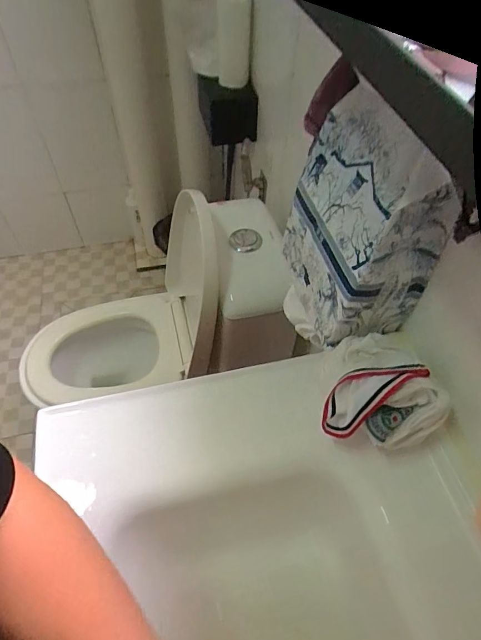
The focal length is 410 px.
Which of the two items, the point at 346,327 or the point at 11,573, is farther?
the point at 346,327

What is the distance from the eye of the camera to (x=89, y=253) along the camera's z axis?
176.1 centimetres

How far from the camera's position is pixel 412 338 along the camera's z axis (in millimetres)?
542

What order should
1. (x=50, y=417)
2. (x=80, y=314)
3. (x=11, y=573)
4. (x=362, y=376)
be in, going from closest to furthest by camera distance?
(x=11, y=573) < (x=362, y=376) < (x=50, y=417) < (x=80, y=314)

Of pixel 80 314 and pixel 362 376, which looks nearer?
pixel 362 376

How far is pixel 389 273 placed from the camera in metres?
0.460

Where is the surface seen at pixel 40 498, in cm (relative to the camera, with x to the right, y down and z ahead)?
(-14.7, 13.2, 30.1)

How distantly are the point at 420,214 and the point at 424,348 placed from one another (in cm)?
19.1

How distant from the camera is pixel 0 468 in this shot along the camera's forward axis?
282mm

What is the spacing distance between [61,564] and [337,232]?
0.426m

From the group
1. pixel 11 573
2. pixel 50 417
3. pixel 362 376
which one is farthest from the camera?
pixel 50 417

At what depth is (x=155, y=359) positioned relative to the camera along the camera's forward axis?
120.3 centimetres

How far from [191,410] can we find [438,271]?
0.351 metres

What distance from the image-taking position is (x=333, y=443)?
497mm

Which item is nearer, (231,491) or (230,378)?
(231,491)

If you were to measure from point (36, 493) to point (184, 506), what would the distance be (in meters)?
0.209

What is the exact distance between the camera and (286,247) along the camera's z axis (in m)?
0.639

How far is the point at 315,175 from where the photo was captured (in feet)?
1.778

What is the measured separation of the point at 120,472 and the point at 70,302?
130.9 centimetres

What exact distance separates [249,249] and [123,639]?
696 millimetres

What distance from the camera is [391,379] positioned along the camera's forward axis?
0.434 metres

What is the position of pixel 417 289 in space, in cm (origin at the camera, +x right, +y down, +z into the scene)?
(21.3, -3.6, 49.2)

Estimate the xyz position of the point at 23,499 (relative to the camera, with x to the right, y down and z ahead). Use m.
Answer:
(-0.152, 0.126, 0.286)
